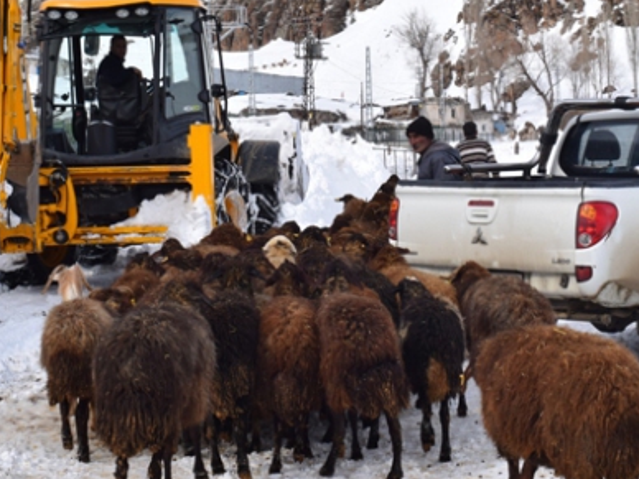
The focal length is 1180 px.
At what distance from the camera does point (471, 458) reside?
745cm

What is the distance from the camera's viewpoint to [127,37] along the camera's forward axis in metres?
14.4

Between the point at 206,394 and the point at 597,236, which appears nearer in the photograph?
the point at 206,394

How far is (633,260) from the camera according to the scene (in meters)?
8.75

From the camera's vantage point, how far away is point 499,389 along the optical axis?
595 cm

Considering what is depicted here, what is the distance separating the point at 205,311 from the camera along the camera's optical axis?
724 centimetres

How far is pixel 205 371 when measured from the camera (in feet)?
21.3

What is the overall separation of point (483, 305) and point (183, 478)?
2.28m

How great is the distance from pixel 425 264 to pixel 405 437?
6.89 ft

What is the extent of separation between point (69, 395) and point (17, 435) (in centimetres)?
78

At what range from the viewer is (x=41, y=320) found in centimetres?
1104

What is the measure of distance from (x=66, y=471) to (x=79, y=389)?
502 millimetres

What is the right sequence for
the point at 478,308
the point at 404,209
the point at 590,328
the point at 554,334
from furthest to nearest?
the point at 590,328 > the point at 404,209 > the point at 478,308 > the point at 554,334

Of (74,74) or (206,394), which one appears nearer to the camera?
(206,394)

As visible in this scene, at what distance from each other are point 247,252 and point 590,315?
8.96 feet

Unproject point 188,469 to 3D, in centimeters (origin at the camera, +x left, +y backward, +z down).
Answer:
(80, -721, 141)

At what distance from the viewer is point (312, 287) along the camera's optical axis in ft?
27.2

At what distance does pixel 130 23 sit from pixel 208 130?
2.01 m

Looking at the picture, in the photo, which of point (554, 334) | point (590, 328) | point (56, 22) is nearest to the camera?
point (554, 334)

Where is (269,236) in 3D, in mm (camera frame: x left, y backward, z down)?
(473, -11146, -31)

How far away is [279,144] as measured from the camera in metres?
16.7

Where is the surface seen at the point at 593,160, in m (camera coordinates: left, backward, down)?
(-2.53, -11.06, -0.73)

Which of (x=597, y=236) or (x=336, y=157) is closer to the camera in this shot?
(x=597, y=236)
